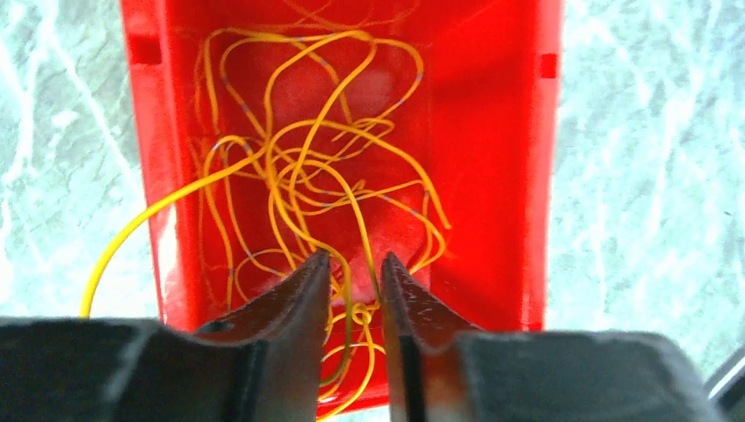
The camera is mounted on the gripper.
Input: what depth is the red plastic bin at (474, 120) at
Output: Approx. 149 mm
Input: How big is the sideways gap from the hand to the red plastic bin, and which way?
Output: Right by 46 mm
